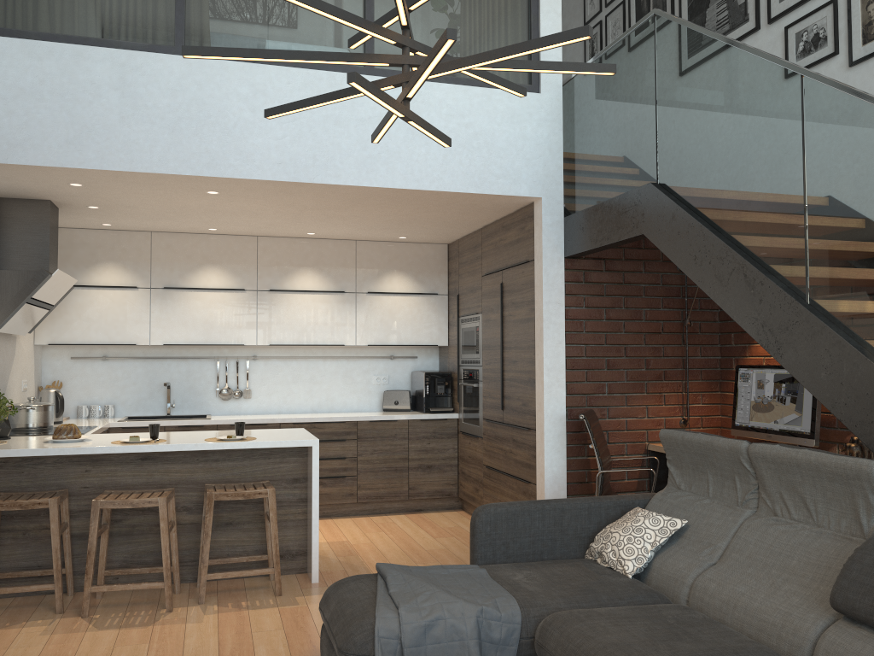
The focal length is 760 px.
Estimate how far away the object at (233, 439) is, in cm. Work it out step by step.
Edges: (204, 440), (256, 438)
Actual size ≈ 30.9 cm
Size in the image = √((256 − 204)² + (440 − 438)²) = 52 px
Depth = focal length × actual size ÷ size in the image = 760 × 30.9 ÷ 52 = 451.6 cm
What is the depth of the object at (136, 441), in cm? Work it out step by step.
Edges: (119, 442), (152, 440)
Actual size ≈ 19.4 cm
Size in the image = √((152 − 119)² + (442 − 440)²) = 33 px
Depth = focal length × actual size ÷ size in the image = 760 × 19.4 ÷ 33 = 446.8 cm
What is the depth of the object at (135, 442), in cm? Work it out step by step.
Edges: (110, 443), (166, 441)
Actual size ≈ 32.4 cm
Size in the image = √((166 − 110)² + (443 − 441)²) = 56 px
Depth = focal length × actual size ÷ size in the image = 760 × 32.4 ÷ 56 = 439.7 cm
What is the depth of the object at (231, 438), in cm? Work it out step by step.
Edges: (216, 438), (250, 438)
Actual size ≈ 20.4 cm
Size in the image = 250 − 216 = 34 px
Depth = focal length × actual size ÷ size in the image = 760 × 20.4 ÷ 34 = 456.0 cm
